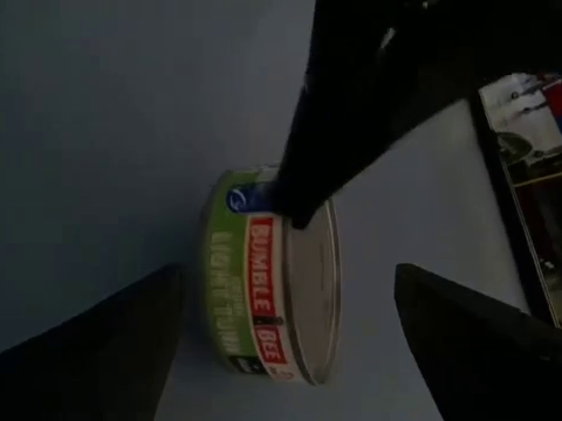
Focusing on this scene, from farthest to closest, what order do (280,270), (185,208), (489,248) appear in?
(489,248)
(185,208)
(280,270)

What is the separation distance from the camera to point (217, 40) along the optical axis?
9.23 inches

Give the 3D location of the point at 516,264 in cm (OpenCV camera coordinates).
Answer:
(29.4, 6.8, 49.7)

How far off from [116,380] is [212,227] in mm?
65

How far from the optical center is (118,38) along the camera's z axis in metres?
0.181

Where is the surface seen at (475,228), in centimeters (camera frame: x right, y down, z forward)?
(21.6, 2.0, 44.0)

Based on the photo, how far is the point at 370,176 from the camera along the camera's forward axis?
31.1 centimetres

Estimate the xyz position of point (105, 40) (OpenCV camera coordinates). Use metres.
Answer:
(-0.084, -0.081, 0.175)

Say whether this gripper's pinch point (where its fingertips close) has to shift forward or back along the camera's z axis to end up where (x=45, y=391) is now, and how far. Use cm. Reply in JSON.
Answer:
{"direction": "back", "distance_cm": 6.5}

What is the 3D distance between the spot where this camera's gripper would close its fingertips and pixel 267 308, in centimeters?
1.4

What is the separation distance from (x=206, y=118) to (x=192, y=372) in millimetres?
128

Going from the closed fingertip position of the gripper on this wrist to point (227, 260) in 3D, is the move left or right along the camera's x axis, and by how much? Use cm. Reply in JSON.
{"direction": "left", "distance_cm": 1.9}

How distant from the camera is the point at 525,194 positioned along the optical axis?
6.930 ft

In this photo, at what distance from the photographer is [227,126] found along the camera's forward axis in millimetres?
214

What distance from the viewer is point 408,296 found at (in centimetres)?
10.0

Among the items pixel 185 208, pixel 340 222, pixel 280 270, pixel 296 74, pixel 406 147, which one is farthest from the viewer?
pixel 406 147

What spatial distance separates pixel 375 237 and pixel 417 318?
192 mm

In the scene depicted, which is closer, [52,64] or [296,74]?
[52,64]

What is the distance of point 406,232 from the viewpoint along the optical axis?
32.0 cm

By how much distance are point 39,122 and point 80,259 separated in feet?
0.185

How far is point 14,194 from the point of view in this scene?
12.6 centimetres

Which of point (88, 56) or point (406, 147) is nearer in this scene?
point (88, 56)

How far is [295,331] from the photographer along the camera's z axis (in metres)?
0.118

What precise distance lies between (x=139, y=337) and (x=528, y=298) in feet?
1.723

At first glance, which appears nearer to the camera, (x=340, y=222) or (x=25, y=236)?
(x=25, y=236)

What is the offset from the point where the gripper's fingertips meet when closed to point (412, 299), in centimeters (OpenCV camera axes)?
(3.0, 0.3, -1.3)
